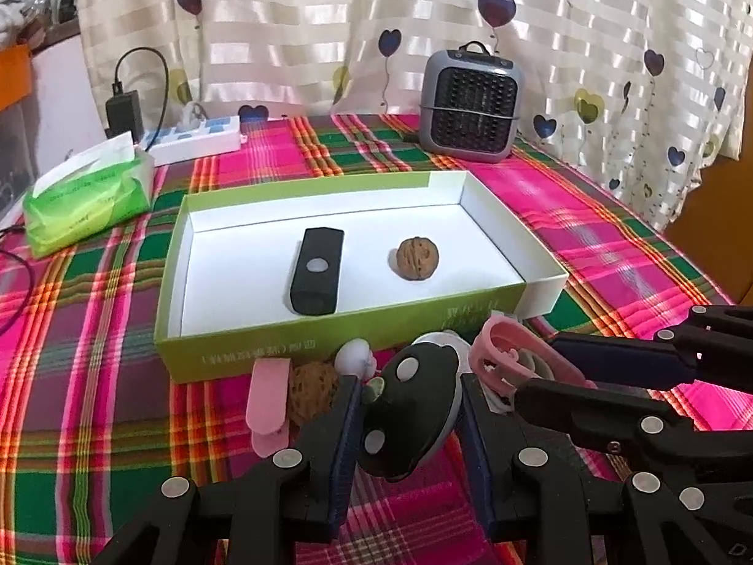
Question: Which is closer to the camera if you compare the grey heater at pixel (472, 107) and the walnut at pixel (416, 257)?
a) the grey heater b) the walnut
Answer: b

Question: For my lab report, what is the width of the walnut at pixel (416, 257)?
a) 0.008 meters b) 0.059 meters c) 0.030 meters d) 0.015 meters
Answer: c

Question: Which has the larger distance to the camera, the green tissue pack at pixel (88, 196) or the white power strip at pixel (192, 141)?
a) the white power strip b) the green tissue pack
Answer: a

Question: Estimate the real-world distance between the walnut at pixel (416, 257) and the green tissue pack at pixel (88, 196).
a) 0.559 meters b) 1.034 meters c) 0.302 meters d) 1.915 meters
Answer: c

